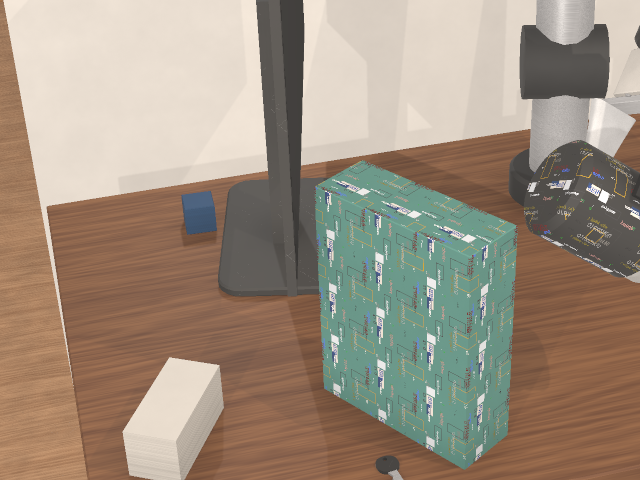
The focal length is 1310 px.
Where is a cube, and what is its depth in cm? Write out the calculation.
Pixel: (199, 212)
Opposite edges: (196, 193), (201, 232)
Span in the image = sqrt((201 - 196)**2 + (232 - 193)**2) = 39 px
Actual span ~ 4.2 cm
Distance from the camera = focal length * actual span / span in the image = 1310 * 4.2 / 39 = 141.1 cm
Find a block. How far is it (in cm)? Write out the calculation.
Pixel: (173, 420)
Opposite edges: (141, 402), (206, 437)
Span in the image = sqrt((206 - 141)**2 + (437 - 402)**2) = 74 px
Actual span ~ 6.6 cm
Distance from the camera = focal length * actual span / span in the image = 1310 * 6.6 / 74 = 116.8 cm
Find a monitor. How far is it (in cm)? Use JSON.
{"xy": [249, 199], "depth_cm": 145.2}
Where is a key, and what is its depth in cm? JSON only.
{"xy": [389, 466], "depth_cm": 109.0}
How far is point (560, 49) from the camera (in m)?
1.33
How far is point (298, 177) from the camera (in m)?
1.21
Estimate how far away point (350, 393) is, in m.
1.16
